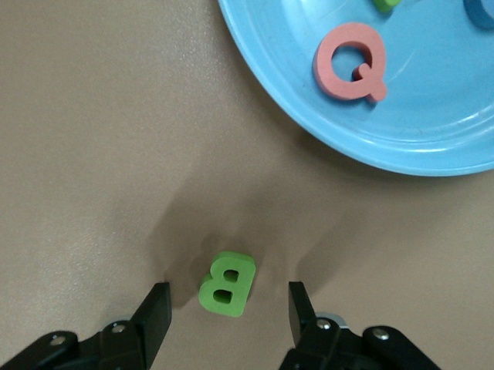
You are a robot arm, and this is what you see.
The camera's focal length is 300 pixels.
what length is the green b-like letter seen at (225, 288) 33 mm.
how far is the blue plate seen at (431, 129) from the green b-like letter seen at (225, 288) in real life 129 mm.
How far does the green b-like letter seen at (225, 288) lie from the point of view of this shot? 150 mm.
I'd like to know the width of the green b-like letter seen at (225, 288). 23 mm.
